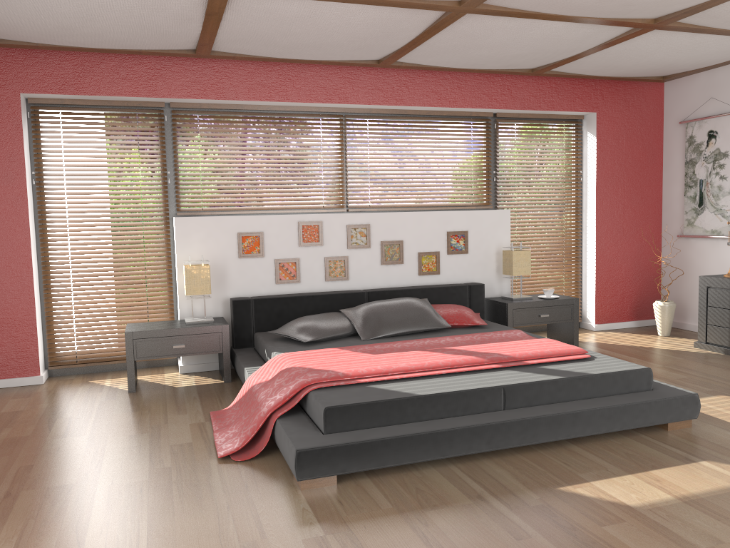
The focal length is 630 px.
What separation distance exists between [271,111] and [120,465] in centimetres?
319

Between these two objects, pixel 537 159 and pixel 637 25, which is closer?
pixel 637 25

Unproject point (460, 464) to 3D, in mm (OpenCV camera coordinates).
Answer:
(444, 889, 2946)

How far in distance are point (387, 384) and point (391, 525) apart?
91 cm

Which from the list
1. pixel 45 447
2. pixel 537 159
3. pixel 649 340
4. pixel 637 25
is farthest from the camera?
pixel 537 159

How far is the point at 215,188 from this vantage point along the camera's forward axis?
5.13 metres

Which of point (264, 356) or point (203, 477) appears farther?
point (264, 356)

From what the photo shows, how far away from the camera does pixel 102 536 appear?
236 centimetres

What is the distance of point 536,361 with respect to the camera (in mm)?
3554

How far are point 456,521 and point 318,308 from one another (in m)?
2.77

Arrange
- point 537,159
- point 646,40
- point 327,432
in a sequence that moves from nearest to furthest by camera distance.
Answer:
point 327,432 → point 646,40 → point 537,159

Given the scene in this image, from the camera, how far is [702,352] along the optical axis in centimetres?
512

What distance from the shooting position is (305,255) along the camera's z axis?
5123 mm

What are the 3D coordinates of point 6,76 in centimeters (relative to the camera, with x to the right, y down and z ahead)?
(-253, -139, 445)

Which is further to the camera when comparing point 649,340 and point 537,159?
point 537,159

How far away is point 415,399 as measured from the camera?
3.00 meters

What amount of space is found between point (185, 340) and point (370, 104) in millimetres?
2452

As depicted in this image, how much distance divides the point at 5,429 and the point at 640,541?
11.0 feet

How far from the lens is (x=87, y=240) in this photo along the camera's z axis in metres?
4.85

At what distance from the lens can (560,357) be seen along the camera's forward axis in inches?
143

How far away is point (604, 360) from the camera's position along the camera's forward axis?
142 inches

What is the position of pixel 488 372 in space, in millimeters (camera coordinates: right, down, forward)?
(669, 531, 3422)

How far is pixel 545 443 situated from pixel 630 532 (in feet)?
3.00
